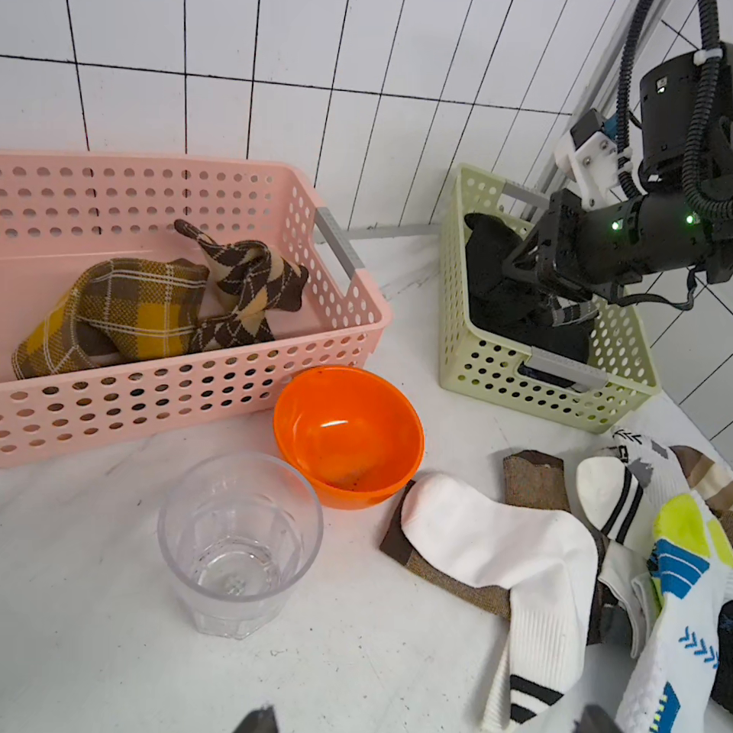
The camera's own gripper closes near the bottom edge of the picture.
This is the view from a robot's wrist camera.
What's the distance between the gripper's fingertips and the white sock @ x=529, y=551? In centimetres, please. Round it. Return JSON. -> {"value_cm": 30}
